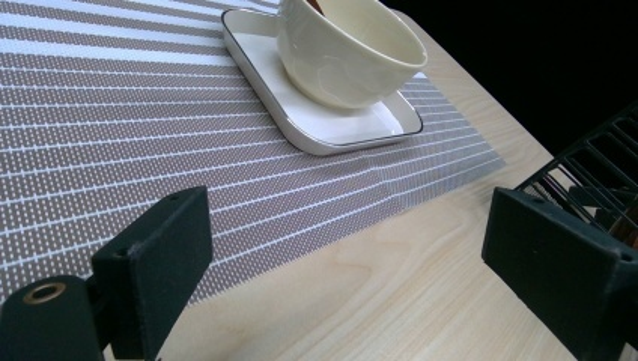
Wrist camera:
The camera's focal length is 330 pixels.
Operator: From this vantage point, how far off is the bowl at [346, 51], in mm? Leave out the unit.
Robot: 206
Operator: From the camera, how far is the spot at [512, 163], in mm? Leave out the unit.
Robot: 394
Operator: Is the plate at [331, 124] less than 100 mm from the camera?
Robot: nope
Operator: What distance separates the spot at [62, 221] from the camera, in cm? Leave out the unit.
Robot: 12.7
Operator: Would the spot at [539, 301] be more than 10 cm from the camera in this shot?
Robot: nope
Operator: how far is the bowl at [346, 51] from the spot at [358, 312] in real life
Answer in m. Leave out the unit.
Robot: 0.153
